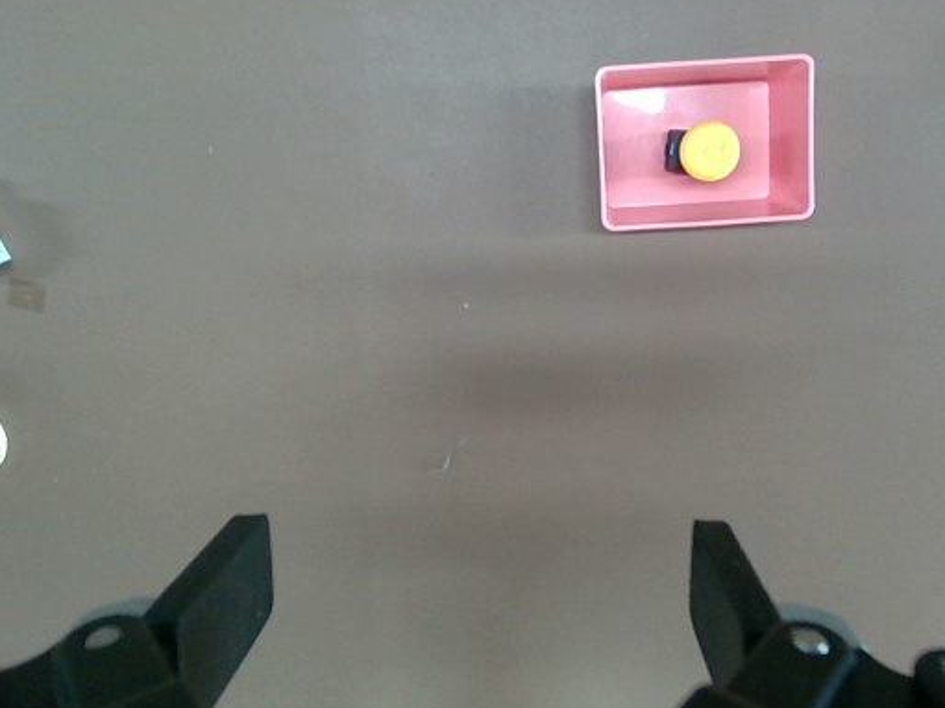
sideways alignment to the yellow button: Right: 12.8 centimeters
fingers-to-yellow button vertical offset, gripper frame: Up: 10.7 centimeters
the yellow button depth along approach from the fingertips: 31.8 centimeters
